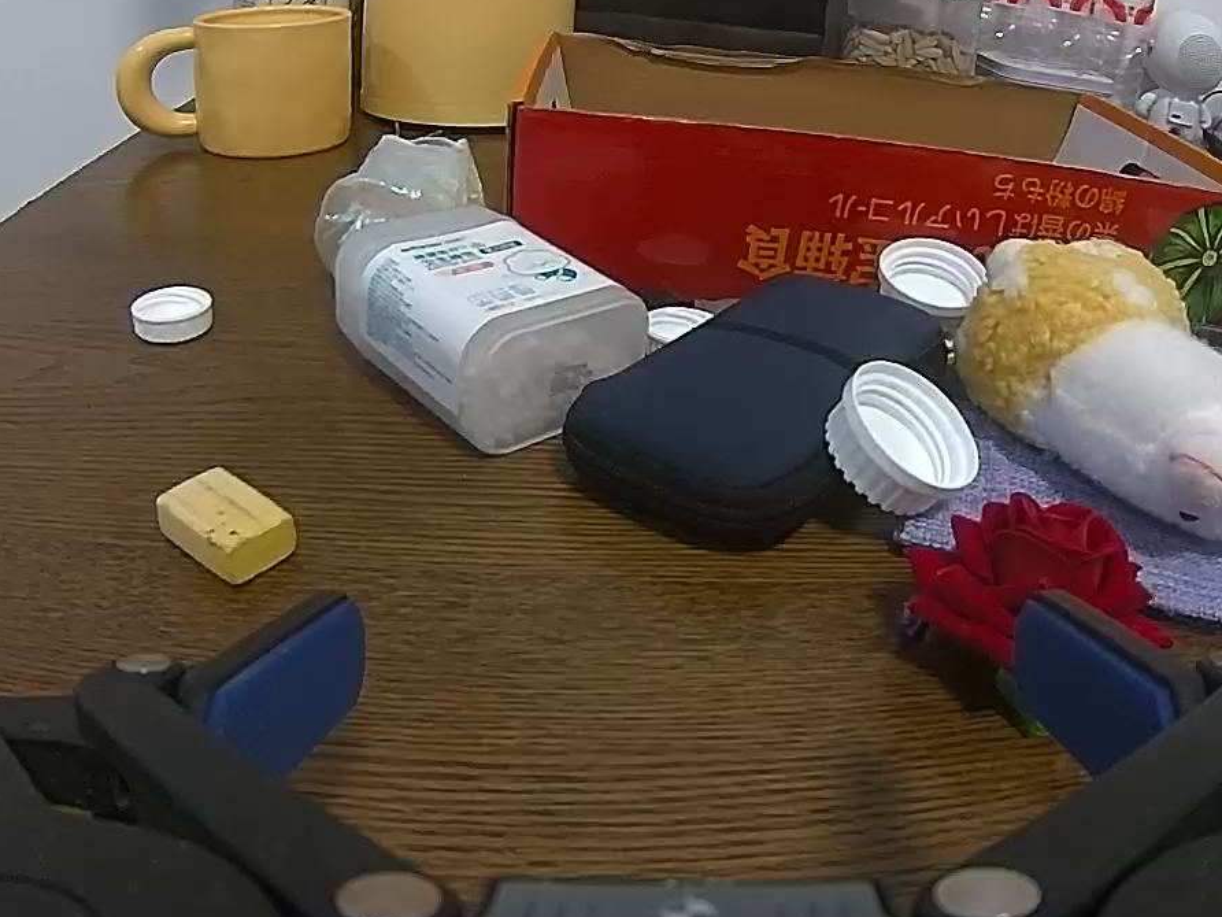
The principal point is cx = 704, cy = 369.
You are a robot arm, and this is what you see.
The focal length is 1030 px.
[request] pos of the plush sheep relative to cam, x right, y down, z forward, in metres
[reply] (0.120, 0.008, 0.268)
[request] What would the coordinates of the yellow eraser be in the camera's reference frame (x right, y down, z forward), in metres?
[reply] (-0.110, 0.041, 0.223)
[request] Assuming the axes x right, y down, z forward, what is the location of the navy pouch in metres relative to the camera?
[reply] (0.012, 0.015, 0.271)
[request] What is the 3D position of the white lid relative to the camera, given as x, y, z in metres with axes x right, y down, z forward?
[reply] (0.052, 0.024, 0.251)
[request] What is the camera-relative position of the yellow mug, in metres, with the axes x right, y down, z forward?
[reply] (-0.242, -0.151, 0.522)
